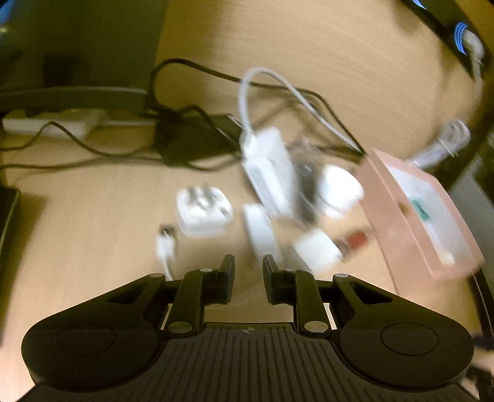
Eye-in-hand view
Q: What's the as-the-crow-flies distance from the pink box at pixel column 411, row 223 to the white plug at pixel column 204, row 210, in centimeters?
A: 22.0 centimeters
Q: How wide do my fingers need to spread to hold the white plug, in centimeters?
A: 4.7 centimeters
